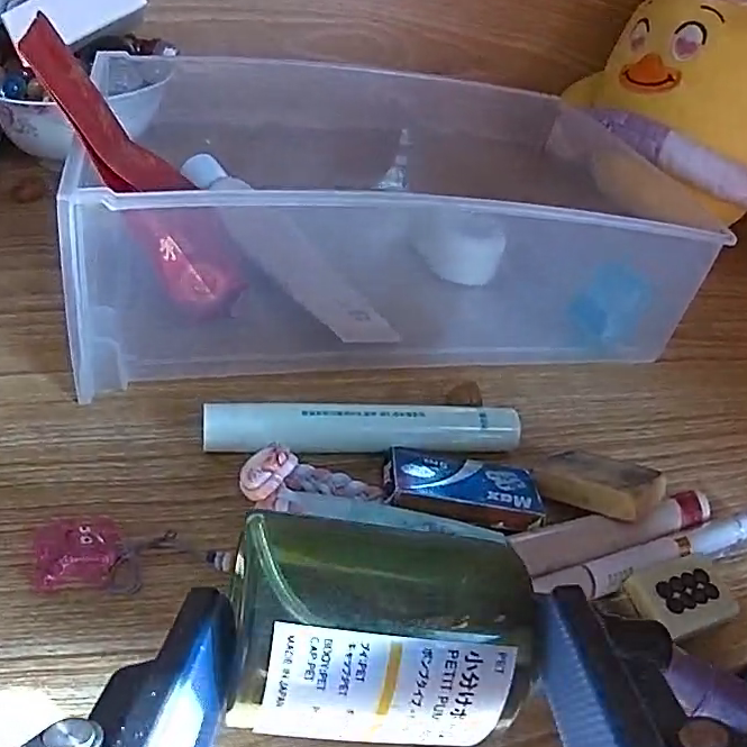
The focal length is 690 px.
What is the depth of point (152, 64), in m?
0.280
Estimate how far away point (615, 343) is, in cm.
28.7
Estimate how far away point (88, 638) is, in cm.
16.1
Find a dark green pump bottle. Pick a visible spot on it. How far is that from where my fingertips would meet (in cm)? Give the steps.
Where the fingertips would meet: at (386, 607), depth ≈ 13.1 cm
Dark green pump bottle: at (373, 632), depth ≈ 10.3 cm
Forward = object depth - fingertip depth = 10.3 - 13.1 = -2.8 cm
Right of the fingertips ≈ -0.2 cm
Down from the fingertips ≈ -0.3 cm
Straight-line distance = sqrt(forward^2 + right^2 + down^2) = sqrt((-2.8)^2 + (-0.2)^2 + (-0.3)^2) = 2.8 cm
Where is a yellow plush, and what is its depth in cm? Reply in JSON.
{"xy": [703, 80], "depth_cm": 34.0}
